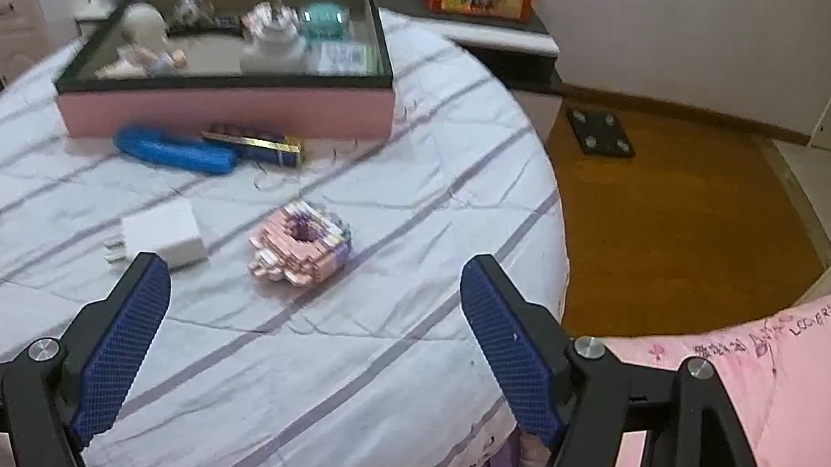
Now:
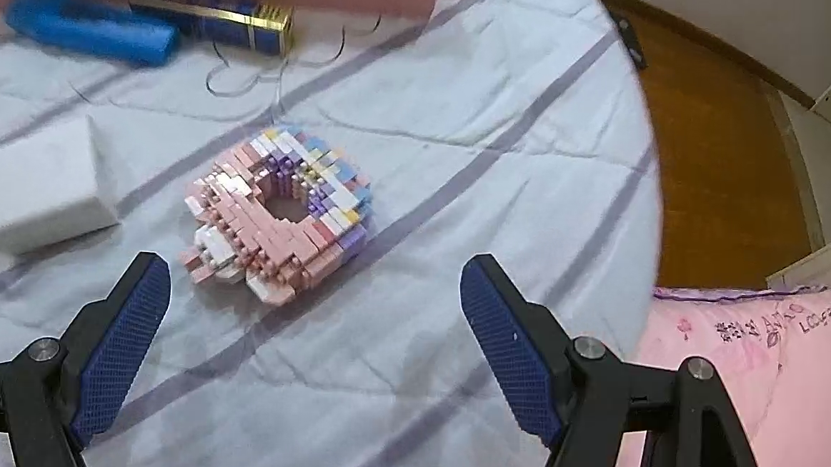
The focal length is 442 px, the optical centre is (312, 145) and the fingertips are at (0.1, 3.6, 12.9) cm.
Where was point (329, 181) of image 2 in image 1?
[327, 223]
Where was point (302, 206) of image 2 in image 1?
[313, 236]
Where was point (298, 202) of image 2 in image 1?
[311, 237]
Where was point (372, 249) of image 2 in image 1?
[353, 262]
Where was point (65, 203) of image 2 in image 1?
[179, 242]
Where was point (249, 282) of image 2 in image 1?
[286, 274]
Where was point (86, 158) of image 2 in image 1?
[191, 218]
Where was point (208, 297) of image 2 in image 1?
[262, 291]
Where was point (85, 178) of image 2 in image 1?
[192, 229]
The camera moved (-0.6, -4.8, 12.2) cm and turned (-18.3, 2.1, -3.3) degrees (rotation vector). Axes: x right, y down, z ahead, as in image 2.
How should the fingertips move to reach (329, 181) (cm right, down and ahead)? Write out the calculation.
In image 1: (327, 223)
Lens distortion: small
With the camera's turn undone = (327, 223) rotated by (18.3, -2.1, 3.3) degrees = (310, 81)
Parallax in y = 81 - 181 = -100 px
Pixels from centre = 81 - 145 = -64 px
Depth = (focal length × move down - pixels from centre × move ahead) / parallax = (442 × (-4.8) - (-64) × 12.2) / (-100) = (-2121.6 - (-780.8)) / (-100) = -1340.8 / (-100) = 13.4 cm
Right of the camera = (x - centre x) × depth / focal length = (329 - 312) × 13.4 / 442 = 0.5 cm
Down from the camera = (y - centre y) × depth / focal length = (181 - 145) × 13.4 / 442 = 1.1 cm
Offset = (right, down, depth) - fingertips = (0.5, 1.1, 13.4) - (0.1, 3.6, 12.9) = (0.4, -2.5, 0.5) cm
Would the fingertips close on that exact spot? no
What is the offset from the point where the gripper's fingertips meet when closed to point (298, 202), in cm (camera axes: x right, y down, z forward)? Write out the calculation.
In image 1: (311, 237)
Lens distortion: small
With the camera's turn undone = (311, 237) rotated by (18.3, -2.1, 3.3) degrees = (294, 94)
Parallax in y = 94 - 202 = -108 px
Pixels from centre = 94 - 145 = -51 px
Depth = (focal length × move down - pixels from centre × move ahead) / parallax = (442 × (-4.8) - (-51) × 12.2) / (-108) = (-2121.6 - (-622.2)) / (-108) = -1499.4 / (-108) = 13.9 cm
Right of the camera = (x - centre x) × depth / focal length = (298 - 312) × 13.9 / 442 = -0.4 cm
Down from the camera = (y - centre y) × depth / focal length = (202 - 145) × 13.9 / 442 = 1.8 cm
Offset = (right, down, depth) - fingertips = (-0.4, 1.8, 13.9) - (0.1, 3.6, 12.9) = (-0.5, -1.8, 1.0) cm
Would the fingertips close on that exact spot? maybe
